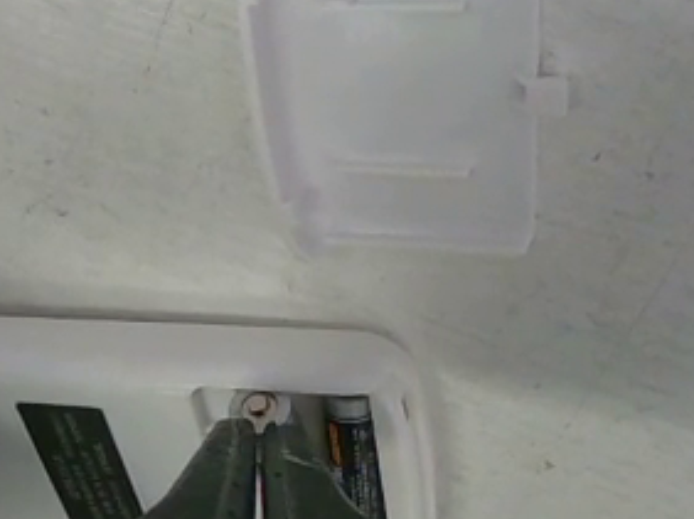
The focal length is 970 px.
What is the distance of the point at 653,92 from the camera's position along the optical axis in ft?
0.402

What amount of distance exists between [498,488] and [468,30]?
8.6cm

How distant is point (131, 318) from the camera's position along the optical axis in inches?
6.70

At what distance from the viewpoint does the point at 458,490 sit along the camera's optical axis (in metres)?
0.176

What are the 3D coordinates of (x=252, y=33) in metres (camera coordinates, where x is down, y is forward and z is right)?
(-0.030, 0.131, -0.013)

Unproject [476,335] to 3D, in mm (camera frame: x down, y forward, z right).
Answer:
(12, 152, 20)

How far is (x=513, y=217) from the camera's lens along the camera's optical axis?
0.453ft

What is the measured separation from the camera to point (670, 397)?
0.493 ft

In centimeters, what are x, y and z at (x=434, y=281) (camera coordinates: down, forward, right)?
(0.4, 14.8, 1.3)

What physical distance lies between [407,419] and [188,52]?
6.8 cm

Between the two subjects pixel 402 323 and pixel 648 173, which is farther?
pixel 402 323

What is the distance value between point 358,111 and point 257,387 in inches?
1.92

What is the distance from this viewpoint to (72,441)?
170mm

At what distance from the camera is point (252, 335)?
159 millimetres

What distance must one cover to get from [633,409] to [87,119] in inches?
3.76

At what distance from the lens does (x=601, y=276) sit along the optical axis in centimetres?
14.0

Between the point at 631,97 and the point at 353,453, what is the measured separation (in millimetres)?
72

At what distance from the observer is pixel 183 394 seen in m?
0.157

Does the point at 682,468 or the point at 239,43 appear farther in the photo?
the point at 682,468

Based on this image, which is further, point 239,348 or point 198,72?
point 239,348
